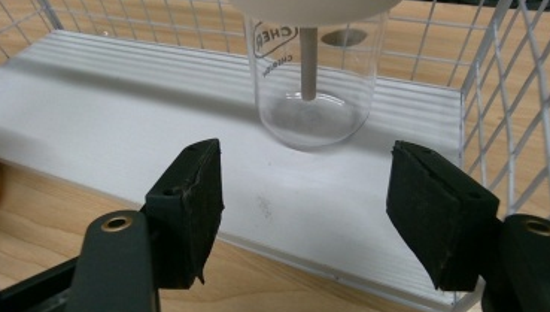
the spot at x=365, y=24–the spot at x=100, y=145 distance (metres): 0.182
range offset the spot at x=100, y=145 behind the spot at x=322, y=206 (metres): 0.046
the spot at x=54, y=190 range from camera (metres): 0.216
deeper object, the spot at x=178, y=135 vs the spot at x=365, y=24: spot at x=178, y=135
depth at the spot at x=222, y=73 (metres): 0.258
